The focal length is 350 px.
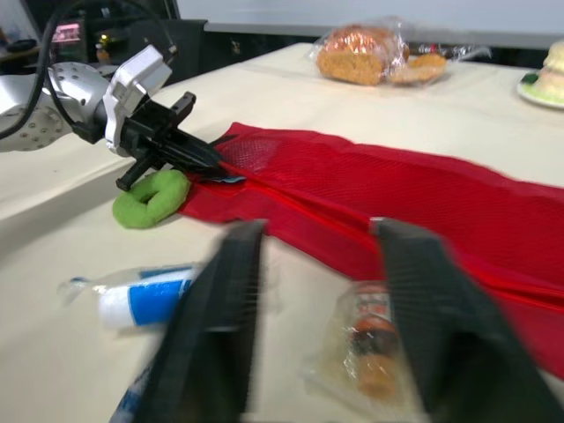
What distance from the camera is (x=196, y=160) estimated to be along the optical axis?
34.3cm

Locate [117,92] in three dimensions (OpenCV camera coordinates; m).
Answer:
(-0.140, -0.102, 0.291)

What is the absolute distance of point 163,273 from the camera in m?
0.240

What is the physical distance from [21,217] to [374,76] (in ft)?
1.706

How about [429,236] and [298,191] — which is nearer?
[429,236]

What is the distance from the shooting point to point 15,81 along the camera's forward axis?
30.5cm

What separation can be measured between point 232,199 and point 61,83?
190 millimetres

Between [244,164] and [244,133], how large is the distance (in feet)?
0.287

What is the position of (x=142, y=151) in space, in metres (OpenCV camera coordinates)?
(-0.136, -0.059, 0.333)

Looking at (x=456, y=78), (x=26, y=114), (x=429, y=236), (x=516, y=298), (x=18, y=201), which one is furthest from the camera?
(x=456, y=78)

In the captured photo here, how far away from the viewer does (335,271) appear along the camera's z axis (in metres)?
0.254

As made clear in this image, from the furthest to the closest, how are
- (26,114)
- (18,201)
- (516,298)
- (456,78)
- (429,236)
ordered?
(456,78) → (18,201) → (26,114) → (516,298) → (429,236)

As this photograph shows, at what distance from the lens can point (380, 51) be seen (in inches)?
21.10

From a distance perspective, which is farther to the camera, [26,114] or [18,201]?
[18,201]

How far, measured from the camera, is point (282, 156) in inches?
14.79

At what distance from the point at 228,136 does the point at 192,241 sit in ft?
0.613

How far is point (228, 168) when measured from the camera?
35.6 centimetres

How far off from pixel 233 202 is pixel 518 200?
23.8cm

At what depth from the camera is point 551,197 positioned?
262 millimetres

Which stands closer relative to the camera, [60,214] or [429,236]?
[429,236]

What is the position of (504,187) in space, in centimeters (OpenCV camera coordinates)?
(18.2, -2.1, 28.1)

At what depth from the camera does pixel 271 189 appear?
0.329 meters

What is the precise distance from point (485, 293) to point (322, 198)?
23.5cm
